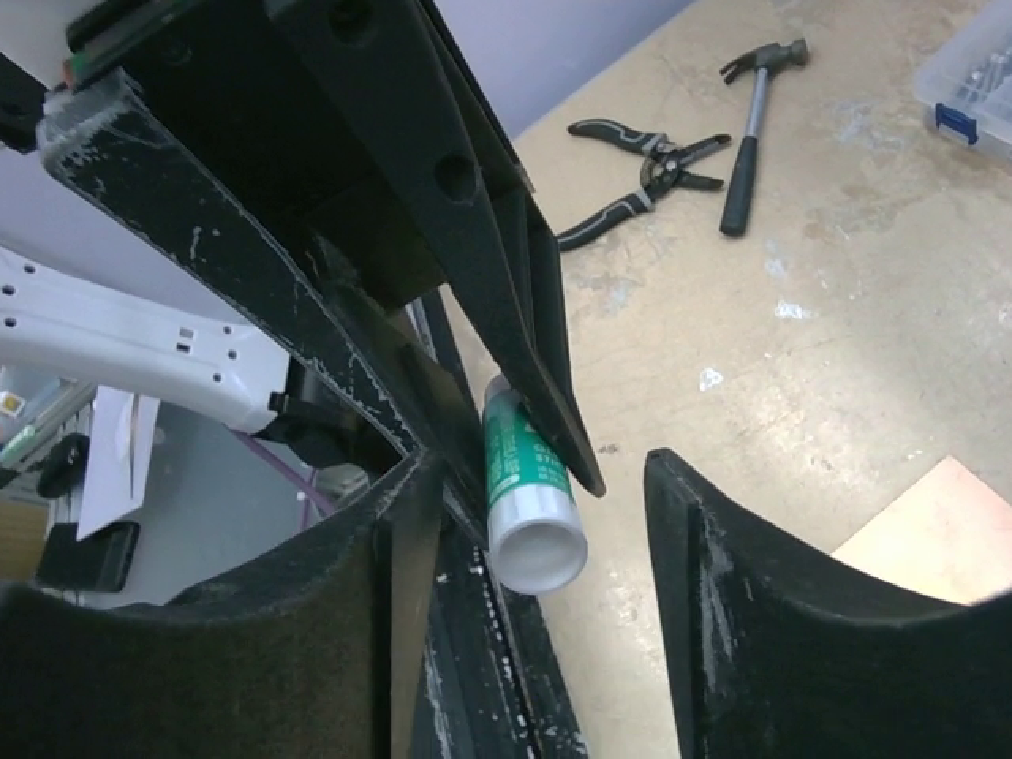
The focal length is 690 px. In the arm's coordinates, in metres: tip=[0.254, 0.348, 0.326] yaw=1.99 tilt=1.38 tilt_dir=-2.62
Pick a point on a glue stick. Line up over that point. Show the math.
Glue stick: at (535, 530)
Where the gripper would land: (541, 510)
Error right in the picture ≈ 0.003 m
Error up in the picture ≈ -0.008 m
Picture right, in the arm's axes = (cos(yaw), sin(yaw)) = (cos(1.99), sin(1.99)) = (-0.407, 0.913)
Picture up, in the arm's axes = (-sin(yaw), cos(yaw)) = (-0.913, -0.407)
Move = error right × picture right + error up × picture up = 0.003 × (-0.407, 0.913) + (-0.008) × (-0.913, -0.407) = (0.006, 0.006) m
Target = tip + move = (0.254, 0.348) + (0.006, 0.006) = (0.260, 0.354) m
Length of the move = √(0.006² + 0.006²) = 0.008 m
Lined up already (within 0.02 m)? 0.008 < 0.02, so yes
